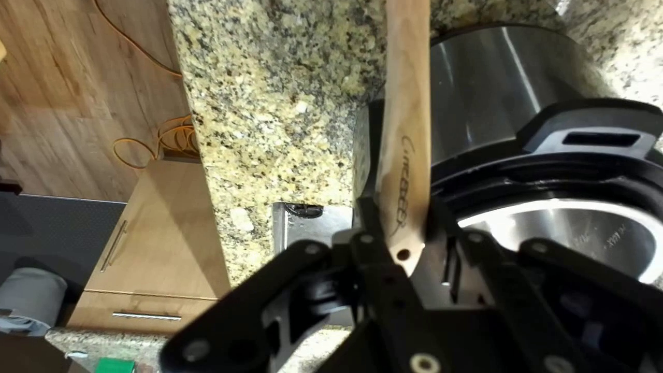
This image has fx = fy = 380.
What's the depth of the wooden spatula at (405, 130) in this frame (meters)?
Approximately 0.160 m.
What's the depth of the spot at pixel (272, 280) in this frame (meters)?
Approximately 0.104 m.
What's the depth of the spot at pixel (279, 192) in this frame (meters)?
Approximately 0.559 m.
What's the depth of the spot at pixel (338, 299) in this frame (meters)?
Approximately 0.121 m.
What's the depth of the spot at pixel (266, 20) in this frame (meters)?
Approximately 0.363 m.
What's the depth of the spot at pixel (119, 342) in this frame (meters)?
Approximately 1.110 m.
